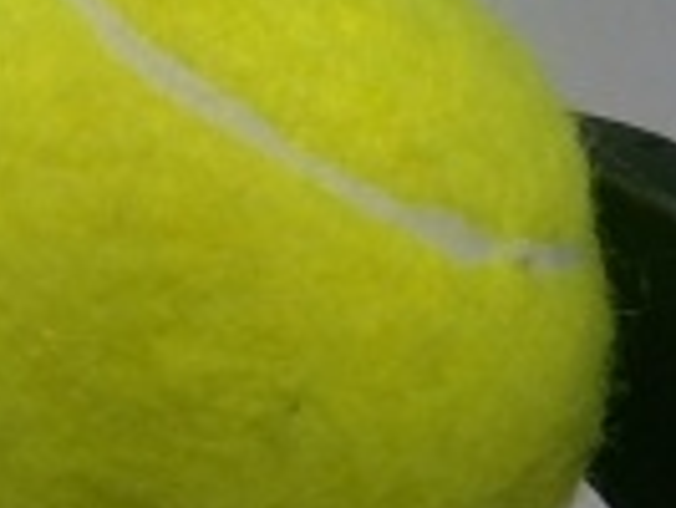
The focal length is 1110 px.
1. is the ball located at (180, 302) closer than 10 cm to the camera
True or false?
true
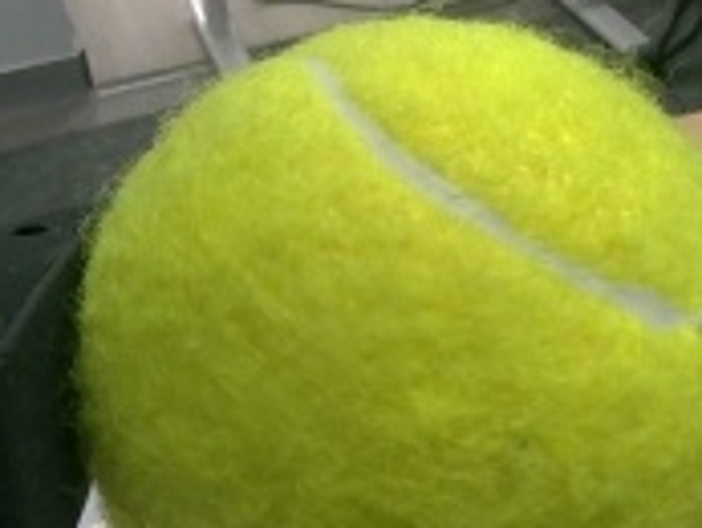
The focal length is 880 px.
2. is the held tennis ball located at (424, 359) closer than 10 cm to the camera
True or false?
true
